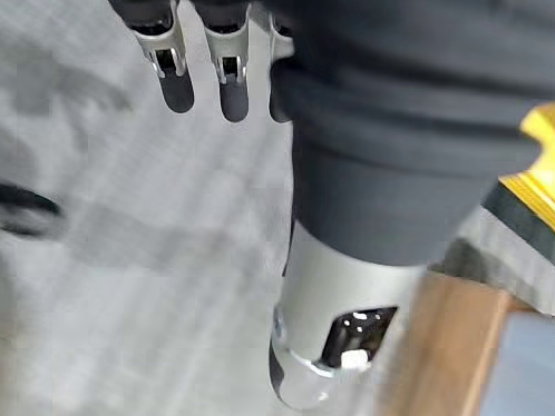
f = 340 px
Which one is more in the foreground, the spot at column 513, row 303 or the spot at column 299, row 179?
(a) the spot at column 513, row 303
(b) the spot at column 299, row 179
(b) the spot at column 299, row 179
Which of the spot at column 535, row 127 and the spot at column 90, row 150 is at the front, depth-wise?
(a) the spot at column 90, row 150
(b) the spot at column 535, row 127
(a) the spot at column 90, row 150
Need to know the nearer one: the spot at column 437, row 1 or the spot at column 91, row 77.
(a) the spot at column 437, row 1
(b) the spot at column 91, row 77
(a) the spot at column 437, row 1
